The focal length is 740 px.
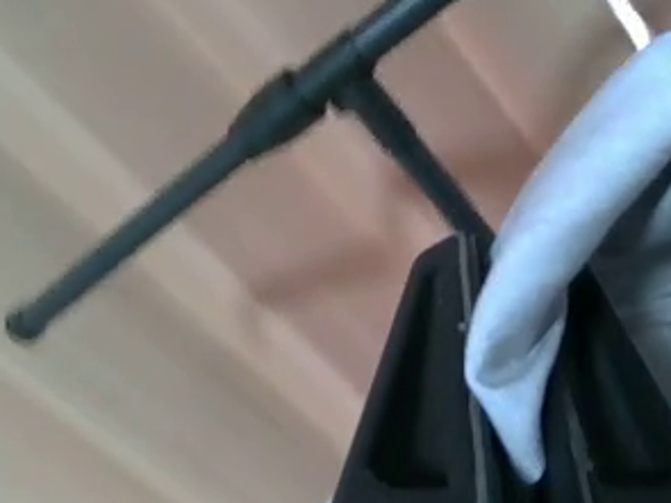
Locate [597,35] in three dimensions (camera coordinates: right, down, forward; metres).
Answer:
(0.203, -0.170, 0.570)

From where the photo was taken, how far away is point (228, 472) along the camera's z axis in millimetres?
877

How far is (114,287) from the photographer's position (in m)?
0.77

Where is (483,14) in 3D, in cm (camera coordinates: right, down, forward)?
(11.8, -19.1, 60.1)

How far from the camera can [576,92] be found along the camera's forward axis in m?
0.61

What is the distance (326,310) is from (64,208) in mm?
256

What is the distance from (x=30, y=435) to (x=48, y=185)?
0.33 m

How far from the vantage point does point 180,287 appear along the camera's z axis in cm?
75.6

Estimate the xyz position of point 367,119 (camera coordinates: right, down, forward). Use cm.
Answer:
(1.7, -7.3, 42.0)

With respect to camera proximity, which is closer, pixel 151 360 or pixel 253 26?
pixel 253 26

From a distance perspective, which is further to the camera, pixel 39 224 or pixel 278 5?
pixel 39 224

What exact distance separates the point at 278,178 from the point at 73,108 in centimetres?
17.6

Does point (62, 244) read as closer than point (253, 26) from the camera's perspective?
No

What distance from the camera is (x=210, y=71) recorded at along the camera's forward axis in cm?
64.0

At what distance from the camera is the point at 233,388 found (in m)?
0.82

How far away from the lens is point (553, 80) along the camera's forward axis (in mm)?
612

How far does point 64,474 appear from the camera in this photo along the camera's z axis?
2.951ft

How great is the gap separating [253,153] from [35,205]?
14.09 inches

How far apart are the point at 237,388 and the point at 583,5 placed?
0.52 meters

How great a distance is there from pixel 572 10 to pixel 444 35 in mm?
109

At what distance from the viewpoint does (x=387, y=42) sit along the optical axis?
40.0 centimetres
